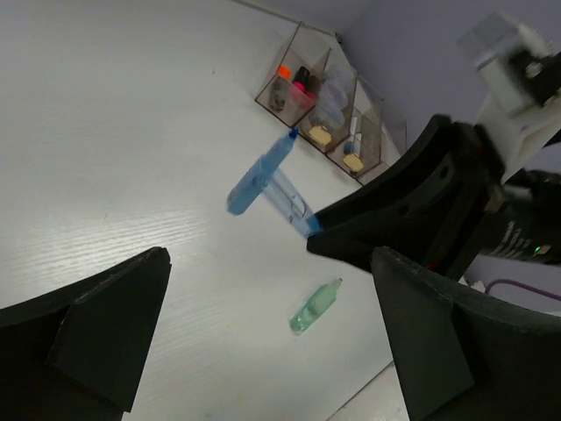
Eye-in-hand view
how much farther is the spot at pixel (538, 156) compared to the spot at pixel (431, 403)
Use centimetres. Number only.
57.8
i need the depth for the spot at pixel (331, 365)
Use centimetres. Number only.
43.4
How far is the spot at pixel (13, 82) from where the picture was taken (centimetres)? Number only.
33.9
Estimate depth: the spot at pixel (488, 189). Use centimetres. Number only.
18.1
